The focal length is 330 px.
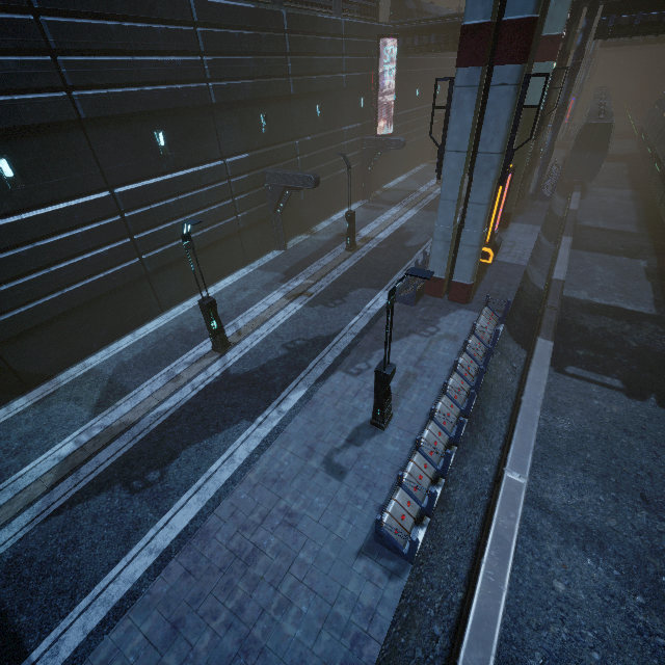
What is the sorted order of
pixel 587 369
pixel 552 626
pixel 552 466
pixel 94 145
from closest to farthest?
1. pixel 552 626
2. pixel 552 466
3. pixel 94 145
4. pixel 587 369

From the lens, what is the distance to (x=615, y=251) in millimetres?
22141

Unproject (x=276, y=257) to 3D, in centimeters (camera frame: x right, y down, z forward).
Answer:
(-359, -486, 2147)

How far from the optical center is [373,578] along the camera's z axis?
7625 mm

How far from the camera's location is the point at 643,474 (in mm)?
10312

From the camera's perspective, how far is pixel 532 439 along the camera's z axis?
1065 centimetres

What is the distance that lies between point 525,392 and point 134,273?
16818 millimetres

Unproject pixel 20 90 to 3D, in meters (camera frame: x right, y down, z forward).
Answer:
(-9.64, -7.46, 10.27)

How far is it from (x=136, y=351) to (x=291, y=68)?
1759cm

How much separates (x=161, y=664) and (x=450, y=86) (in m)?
18.2

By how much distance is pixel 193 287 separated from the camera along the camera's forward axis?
17969mm

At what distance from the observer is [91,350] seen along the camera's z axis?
570 inches

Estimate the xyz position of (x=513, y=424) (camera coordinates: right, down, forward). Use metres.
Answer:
(6.15, 3.12, 11.27)

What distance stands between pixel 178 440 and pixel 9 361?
7.33 m

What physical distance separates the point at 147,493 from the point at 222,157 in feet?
51.9

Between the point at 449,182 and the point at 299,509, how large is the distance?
1308 cm

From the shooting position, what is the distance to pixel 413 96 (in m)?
33.2

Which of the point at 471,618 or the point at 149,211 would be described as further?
the point at 149,211

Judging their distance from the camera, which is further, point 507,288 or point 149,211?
point 507,288

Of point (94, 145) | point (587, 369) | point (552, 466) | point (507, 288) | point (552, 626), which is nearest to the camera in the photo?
point (552, 626)

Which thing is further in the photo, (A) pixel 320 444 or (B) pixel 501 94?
(B) pixel 501 94

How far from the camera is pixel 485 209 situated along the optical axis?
43.9ft

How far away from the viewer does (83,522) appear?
29.3 ft
